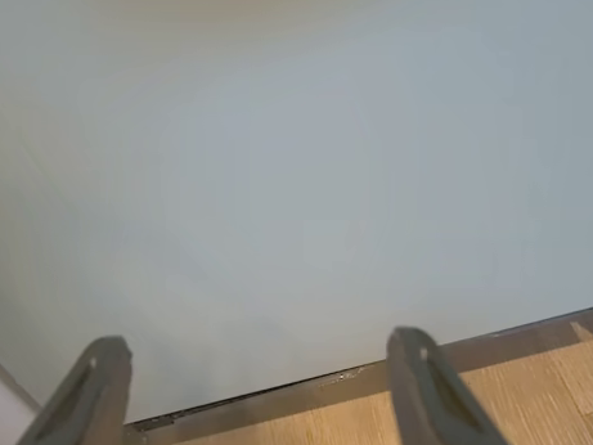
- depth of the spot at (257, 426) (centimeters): 50.9
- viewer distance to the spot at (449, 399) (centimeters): 9.0
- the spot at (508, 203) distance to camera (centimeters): 35.5
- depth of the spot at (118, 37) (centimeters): 24.0
